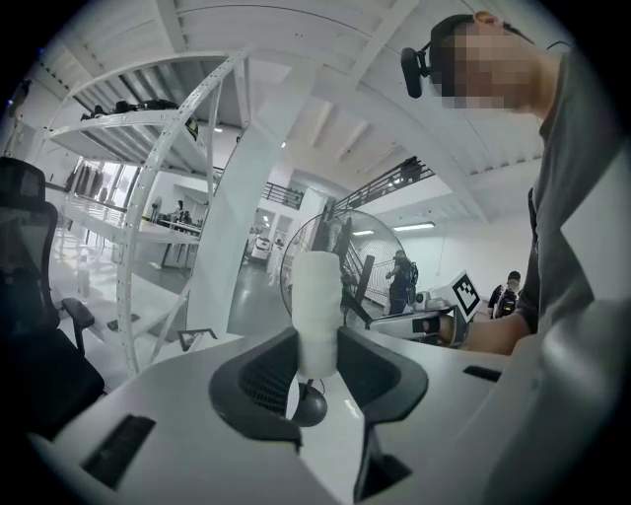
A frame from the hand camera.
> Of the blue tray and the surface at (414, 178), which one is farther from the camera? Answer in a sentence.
I don't see the blue tray anywhere in the frame.
> From where this photo was taken, how far away is the cylinder? Answer in a sentence.
In this image, the depth of the cylinder is roughly 10.2 cm.
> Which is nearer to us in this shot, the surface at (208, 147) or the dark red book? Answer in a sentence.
I don't see the dark red book anywhere in the frame.
> Camera distance of the surface at (215, 232)? Answer in a sentence.
The distance between the lens and the surface at (215, 232) is 73.3 cm.
